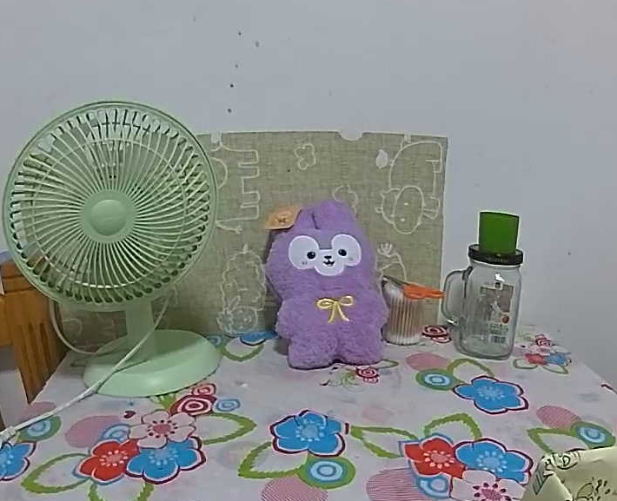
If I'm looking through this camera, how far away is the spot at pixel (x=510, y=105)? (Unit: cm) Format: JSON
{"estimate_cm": 75.0}

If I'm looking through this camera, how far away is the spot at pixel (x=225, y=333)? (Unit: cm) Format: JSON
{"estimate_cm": 75.6}

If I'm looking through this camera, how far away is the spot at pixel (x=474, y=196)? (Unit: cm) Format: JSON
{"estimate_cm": 77.1}

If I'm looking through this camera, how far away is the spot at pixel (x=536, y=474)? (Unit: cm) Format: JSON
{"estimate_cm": 26.9}

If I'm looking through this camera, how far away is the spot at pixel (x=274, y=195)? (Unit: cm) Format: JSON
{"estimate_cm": 73.9}

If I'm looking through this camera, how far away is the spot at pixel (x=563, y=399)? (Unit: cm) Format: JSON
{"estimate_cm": 54.8}

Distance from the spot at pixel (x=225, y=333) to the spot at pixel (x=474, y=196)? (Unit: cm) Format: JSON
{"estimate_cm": 41.7}

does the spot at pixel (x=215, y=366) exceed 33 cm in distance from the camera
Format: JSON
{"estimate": true}

